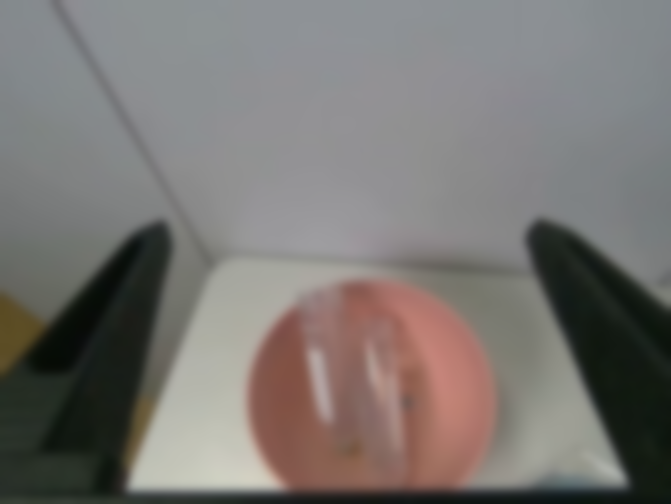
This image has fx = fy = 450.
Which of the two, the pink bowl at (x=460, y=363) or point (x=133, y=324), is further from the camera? The pink bowl at (x=460, y=363).
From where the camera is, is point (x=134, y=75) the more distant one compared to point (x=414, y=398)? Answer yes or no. No.
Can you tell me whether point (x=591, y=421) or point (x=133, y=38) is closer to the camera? Point (x=133, y=38).
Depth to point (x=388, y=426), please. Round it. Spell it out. Thirty centimetres.
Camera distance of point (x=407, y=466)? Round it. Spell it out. Twenty-nine centimetres.
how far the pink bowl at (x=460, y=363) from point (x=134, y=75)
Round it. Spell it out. Twenty-eight centimetres.
